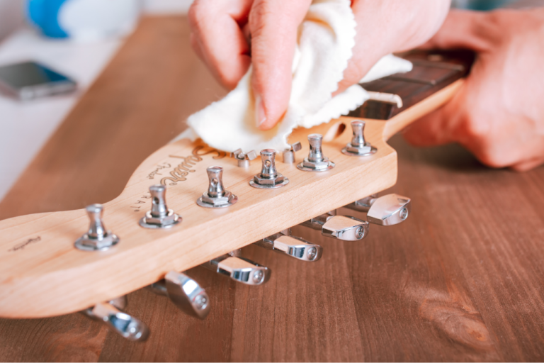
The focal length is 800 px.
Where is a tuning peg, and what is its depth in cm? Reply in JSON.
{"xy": [292, 246], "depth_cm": 33.3}
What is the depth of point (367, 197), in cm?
38.4
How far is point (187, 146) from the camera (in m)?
0.42
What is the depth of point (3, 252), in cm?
31.5
